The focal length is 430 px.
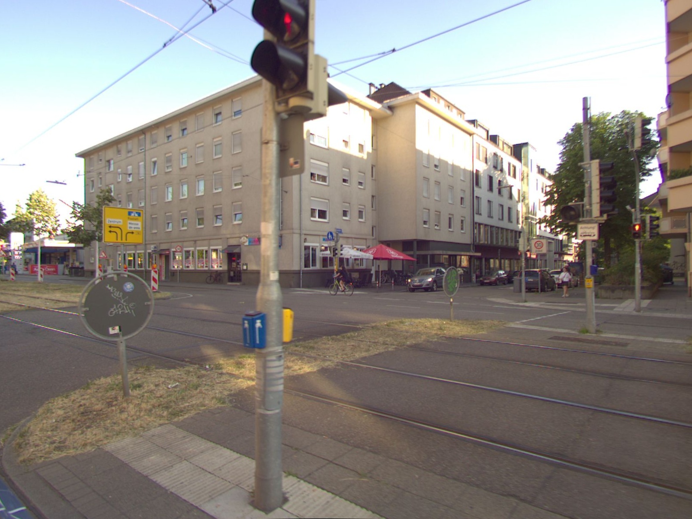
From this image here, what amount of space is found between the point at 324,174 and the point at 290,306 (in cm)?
1823

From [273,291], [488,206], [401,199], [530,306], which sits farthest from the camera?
[488,206]

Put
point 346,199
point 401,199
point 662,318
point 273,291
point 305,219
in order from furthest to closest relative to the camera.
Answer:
point 401,199, point 346,199, point 305,219, point 273,291, point 662,318

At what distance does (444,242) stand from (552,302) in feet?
72.2

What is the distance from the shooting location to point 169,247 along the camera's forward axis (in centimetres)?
3905

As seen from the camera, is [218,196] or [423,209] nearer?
[218,196]

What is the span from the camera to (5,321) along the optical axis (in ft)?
36.0

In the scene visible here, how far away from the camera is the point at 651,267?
26494mm

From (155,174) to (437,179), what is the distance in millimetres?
27965

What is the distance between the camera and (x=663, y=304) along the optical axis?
17817mm

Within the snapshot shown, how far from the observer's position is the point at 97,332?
9035mm

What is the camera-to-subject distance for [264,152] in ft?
8.78

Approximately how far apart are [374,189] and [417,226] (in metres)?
5.34

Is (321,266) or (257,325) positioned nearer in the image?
(257,325)

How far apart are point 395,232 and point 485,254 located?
55.1 feet

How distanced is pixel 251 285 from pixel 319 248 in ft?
18.9

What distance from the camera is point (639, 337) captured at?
29.3 feet

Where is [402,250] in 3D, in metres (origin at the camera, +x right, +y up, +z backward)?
(5.36, 0.87, -41.37)

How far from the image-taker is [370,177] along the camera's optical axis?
3718cm

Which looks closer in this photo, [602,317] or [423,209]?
[602,317]

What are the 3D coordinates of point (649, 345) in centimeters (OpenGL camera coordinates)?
(530, -146, -783)

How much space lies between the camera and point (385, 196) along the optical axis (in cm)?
3913

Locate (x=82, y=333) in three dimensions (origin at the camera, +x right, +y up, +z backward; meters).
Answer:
(-5.58, -1.51, -8.87)
